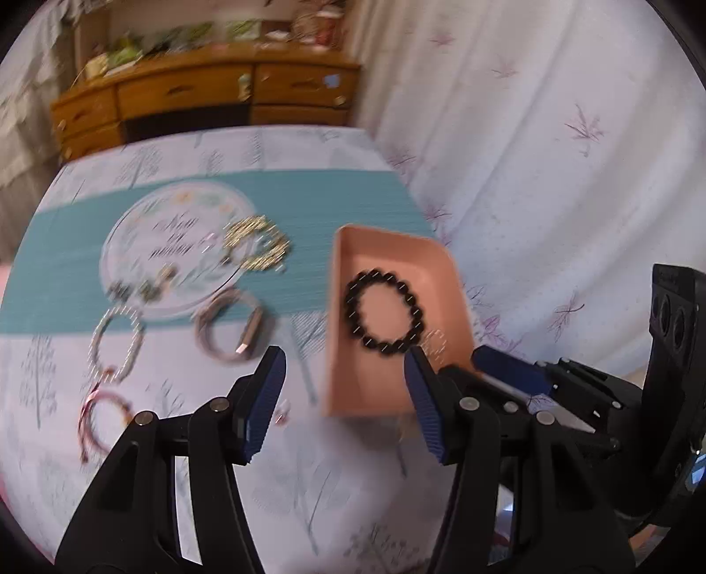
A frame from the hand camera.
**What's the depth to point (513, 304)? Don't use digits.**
Four hundred three millimetres

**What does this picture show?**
A black two-fingered gripper reaches over a cloth-covered table with bracelets and other jewelry, some of it in a pinkish tray, with a wooden desk behind.

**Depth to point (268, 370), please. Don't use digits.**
Ninety-nine millimetres

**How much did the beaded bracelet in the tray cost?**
Can't tell from the photo

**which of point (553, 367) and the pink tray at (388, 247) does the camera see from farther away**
The pink tray at (388, 247)

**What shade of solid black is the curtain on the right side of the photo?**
The curtain isn't black; it is whitish with a scattered branch-like pattern.

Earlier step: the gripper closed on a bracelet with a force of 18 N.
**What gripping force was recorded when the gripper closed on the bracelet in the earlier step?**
18 N

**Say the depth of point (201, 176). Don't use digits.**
Three hundred thirty millimetres

